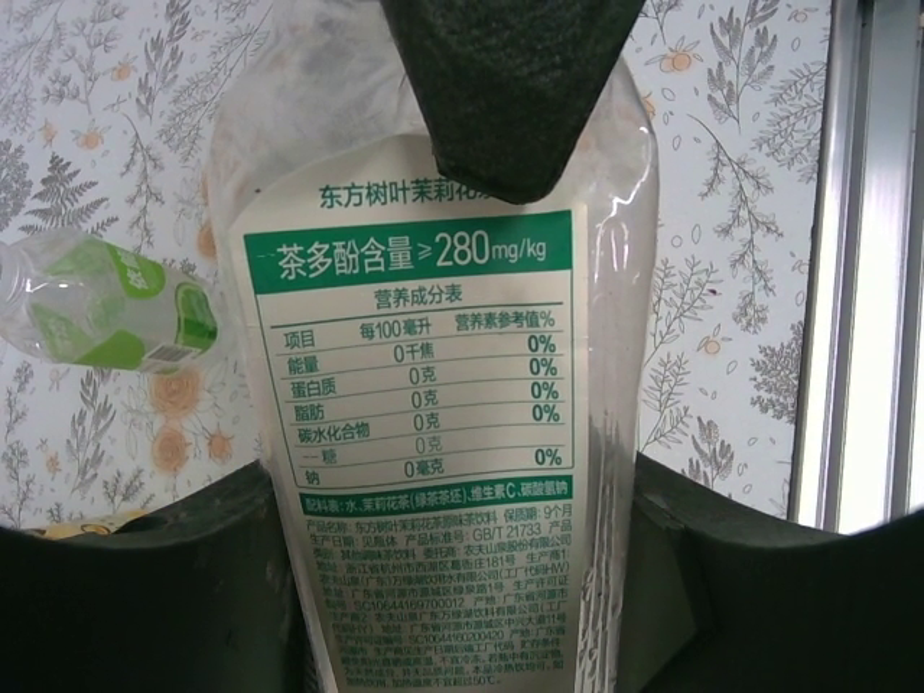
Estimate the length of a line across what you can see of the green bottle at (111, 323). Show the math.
Real size: about 6.5 cm
Edges: (107, 367), (120, 247)
Apparent size = sqrt((120 - 107)^2 + (367 - 247)^2) = 121 px
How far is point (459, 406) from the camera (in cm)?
8.9
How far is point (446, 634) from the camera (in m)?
0.101
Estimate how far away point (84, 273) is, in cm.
26.8
